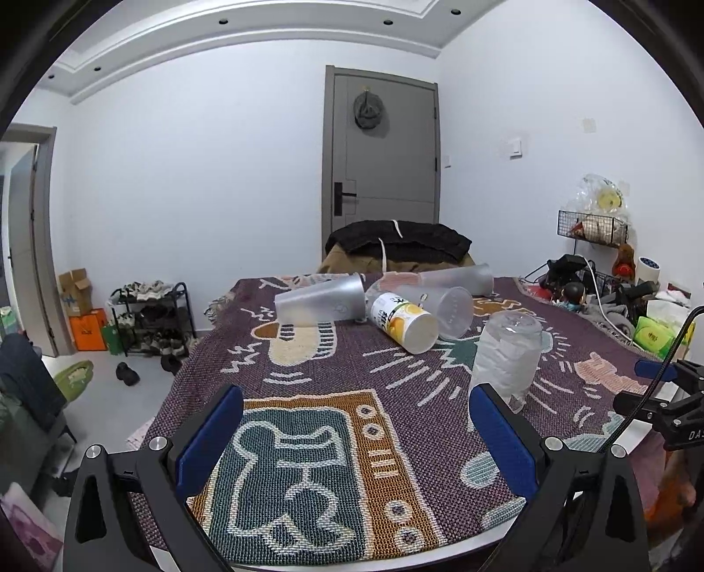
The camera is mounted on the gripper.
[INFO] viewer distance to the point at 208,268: 67.7in
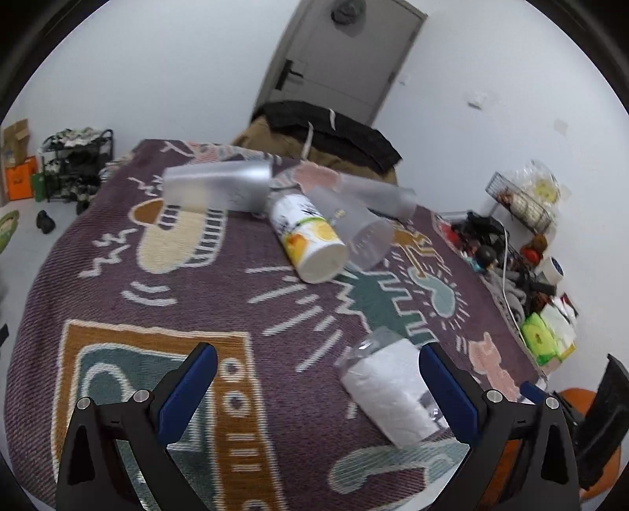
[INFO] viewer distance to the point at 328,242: 10.0in
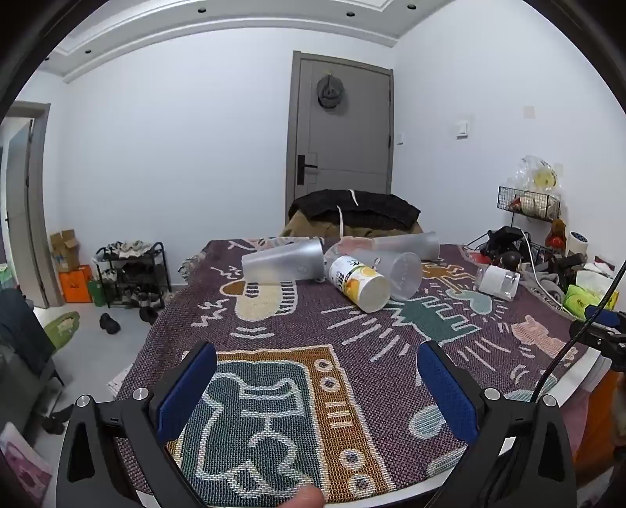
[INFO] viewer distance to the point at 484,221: 39.3in
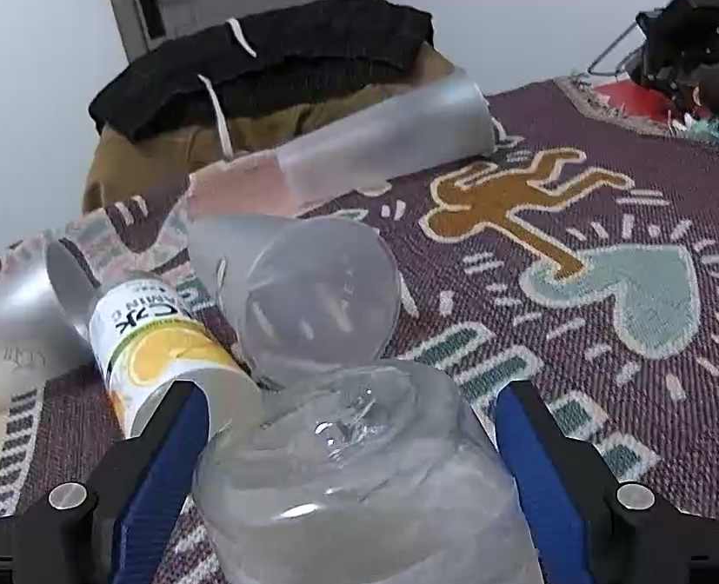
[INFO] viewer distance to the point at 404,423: 4.1in
